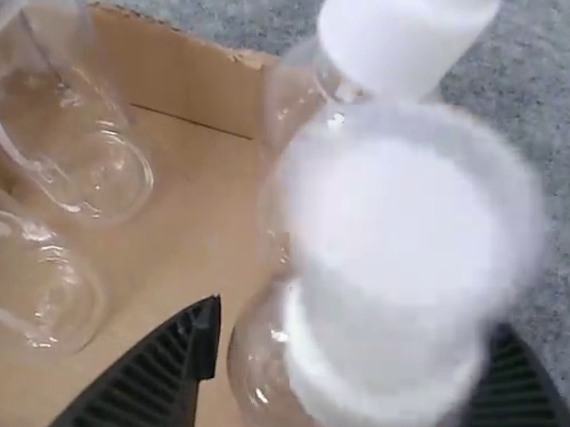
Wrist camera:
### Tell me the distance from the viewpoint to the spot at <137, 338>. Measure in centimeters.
17.4 centimeters.

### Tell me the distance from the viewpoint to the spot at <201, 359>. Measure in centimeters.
11.4 centimeters.

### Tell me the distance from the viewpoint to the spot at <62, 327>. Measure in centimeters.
17.4 centimeters.

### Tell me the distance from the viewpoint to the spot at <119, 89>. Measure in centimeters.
19.5 centimeters.

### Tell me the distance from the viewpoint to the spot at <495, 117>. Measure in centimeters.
21.6 centimeters.

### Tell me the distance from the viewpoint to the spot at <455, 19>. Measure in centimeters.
7.5 centimeters.

